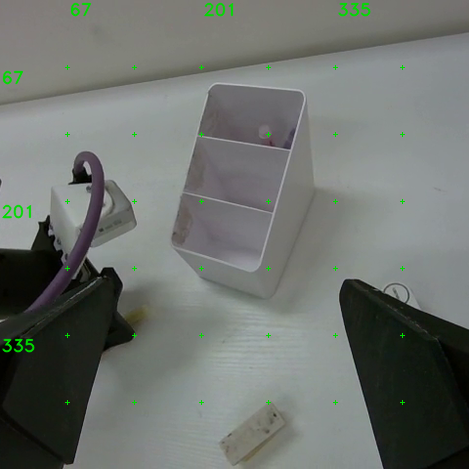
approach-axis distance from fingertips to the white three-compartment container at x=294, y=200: 18cm
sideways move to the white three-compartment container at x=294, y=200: 6cm to the right
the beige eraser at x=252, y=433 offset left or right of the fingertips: 2cm to the right
